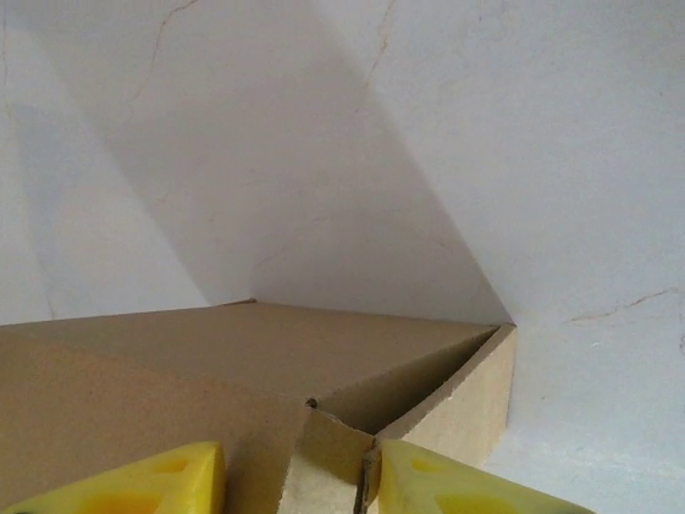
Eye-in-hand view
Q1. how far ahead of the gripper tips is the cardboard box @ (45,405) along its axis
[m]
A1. 0.041

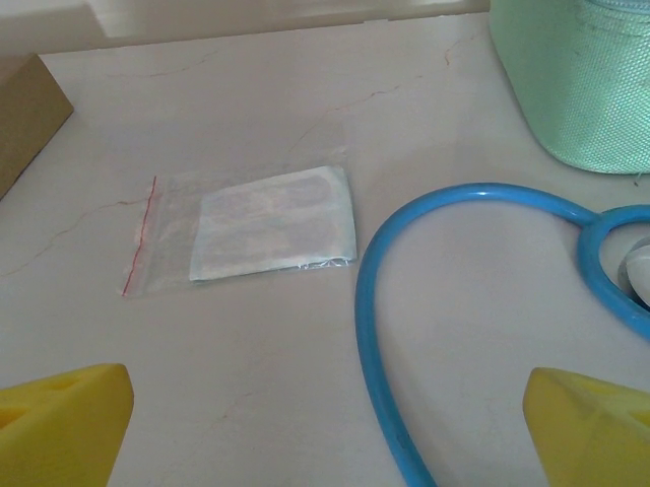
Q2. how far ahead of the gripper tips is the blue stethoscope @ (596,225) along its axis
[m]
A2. 0.099

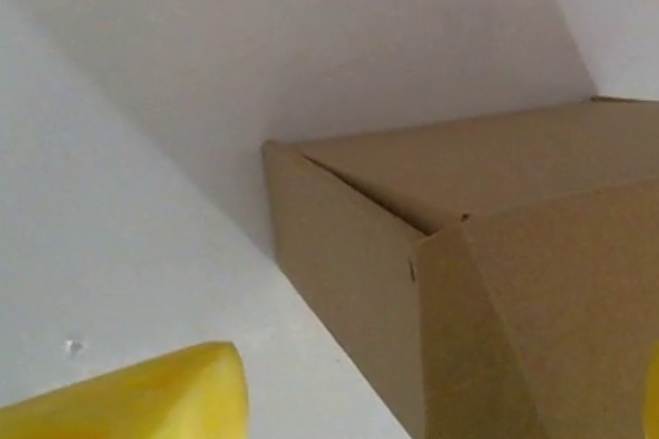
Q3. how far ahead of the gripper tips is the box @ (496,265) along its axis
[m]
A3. 0.028

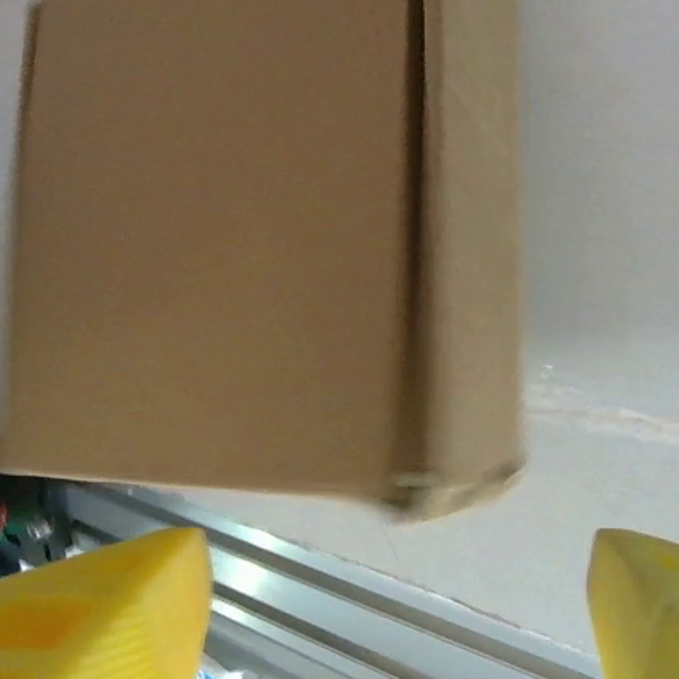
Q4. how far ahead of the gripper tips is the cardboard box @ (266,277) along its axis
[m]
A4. 0.064

